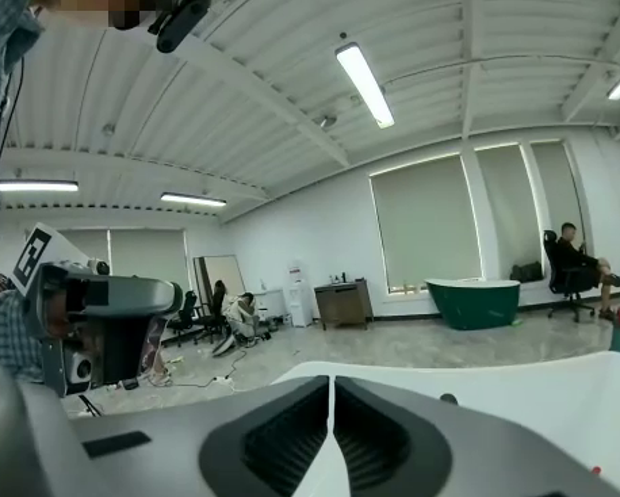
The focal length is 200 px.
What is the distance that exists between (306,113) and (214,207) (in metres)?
3.44

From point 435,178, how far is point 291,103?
2442mm

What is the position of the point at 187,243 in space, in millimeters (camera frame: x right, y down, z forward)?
(-2955, -183, 4630)

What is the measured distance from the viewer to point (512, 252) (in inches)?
87.83

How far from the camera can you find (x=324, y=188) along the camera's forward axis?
3.94 meters

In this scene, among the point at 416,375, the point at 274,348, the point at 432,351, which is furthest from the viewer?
the point at 274,348

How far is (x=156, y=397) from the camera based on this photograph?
5.320 ft

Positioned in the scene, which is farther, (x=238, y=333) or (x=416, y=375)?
(x=238, y=333)

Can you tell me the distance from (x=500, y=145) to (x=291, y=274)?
432.5 cm

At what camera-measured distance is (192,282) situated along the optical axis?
4.46 m

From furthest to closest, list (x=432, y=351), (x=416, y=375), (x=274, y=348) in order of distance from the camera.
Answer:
(x=274, y=348) > (x=432, y=351) > (x=416, y=375)

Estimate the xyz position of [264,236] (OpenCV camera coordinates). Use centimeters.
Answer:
(-105.1, -29.0, 473.7)

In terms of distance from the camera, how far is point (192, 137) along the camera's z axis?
93.16 inches

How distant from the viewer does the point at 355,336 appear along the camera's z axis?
2.78m

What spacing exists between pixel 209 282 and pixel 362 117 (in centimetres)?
445.7

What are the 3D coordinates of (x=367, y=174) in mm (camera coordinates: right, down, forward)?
(1000, -1345, 3498)

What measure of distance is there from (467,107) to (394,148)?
1.25m

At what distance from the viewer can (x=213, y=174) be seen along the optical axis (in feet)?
10.95

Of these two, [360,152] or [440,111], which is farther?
[360,152]

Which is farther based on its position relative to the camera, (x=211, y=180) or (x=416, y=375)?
(x=211, y=180)

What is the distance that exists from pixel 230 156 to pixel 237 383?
3.08 m

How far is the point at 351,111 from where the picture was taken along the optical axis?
7.817 ft

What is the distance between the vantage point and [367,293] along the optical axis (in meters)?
3.31
